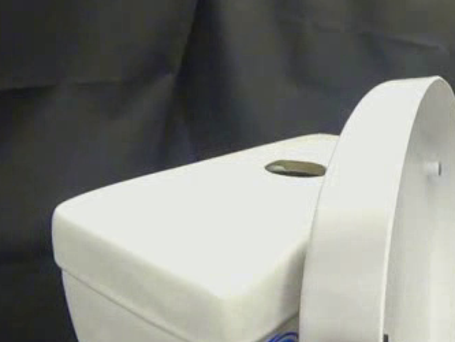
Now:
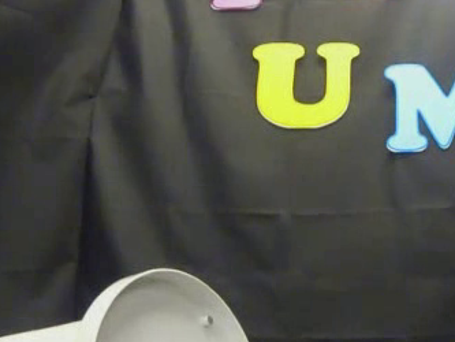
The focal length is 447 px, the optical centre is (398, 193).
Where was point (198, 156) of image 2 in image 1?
out of view
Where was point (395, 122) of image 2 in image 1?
out of view
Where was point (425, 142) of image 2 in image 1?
out of view
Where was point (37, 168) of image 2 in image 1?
out of view
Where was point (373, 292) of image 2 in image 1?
out of view
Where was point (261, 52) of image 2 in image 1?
out of view
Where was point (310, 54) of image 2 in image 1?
out of view
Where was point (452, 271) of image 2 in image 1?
out of view
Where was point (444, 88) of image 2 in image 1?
out of view
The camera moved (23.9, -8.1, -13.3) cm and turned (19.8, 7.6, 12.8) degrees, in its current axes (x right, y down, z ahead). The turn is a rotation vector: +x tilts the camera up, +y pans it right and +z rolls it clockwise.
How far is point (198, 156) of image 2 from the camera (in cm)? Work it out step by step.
Match in image 1: out of view, so can't triangulate
Depth ≈ 120.1 cm
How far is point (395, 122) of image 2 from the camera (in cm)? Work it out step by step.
Match in image 1: out of view, so can't triangulate
Depth ≈ 129.3 cm
